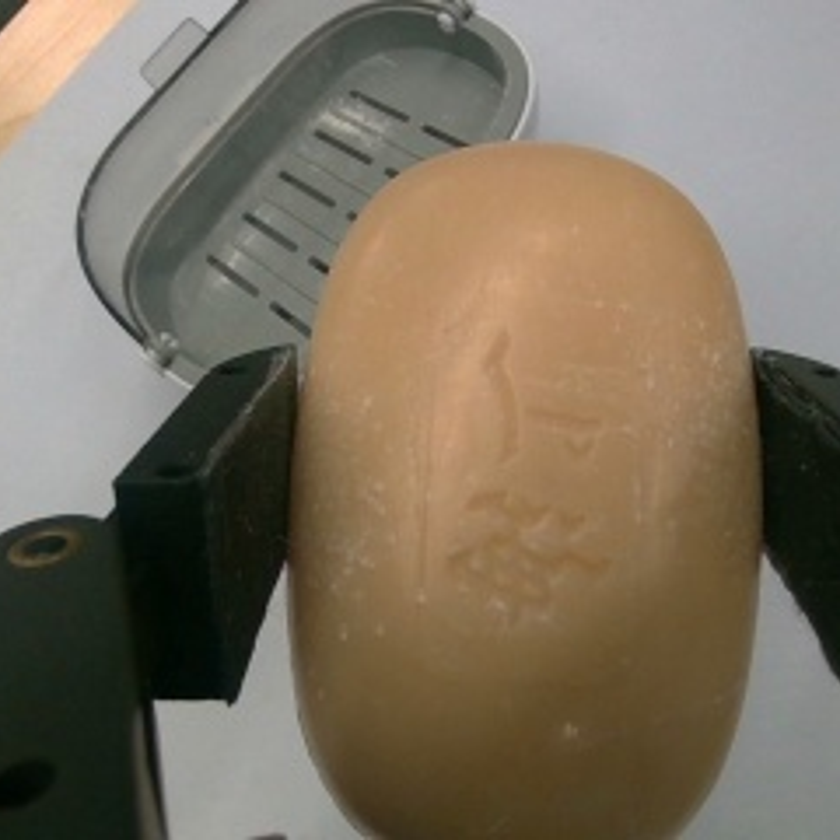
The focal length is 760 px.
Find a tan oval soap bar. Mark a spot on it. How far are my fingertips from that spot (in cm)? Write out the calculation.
Where the fingertips would meet: at (506, 387), depth: about 10.8 cm
Tan oval soap bar: at (526, 470), depth: about 8.3 cm
Forward = object depth - fingertip depth = 8.3 - 10.8 = -2.5 cm
Right of the fingertips: about 0.1 cm
Down from the fingertips: about 1.0 cm
Total distance = sqrt(forward^2 + right^2 + down^2) = sqrt((-2.5)^2 + 0.1^2 + 1.0^2) = 2.7 cm
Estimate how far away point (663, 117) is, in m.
0.24
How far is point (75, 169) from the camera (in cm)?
26.9
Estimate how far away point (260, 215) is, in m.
0.22
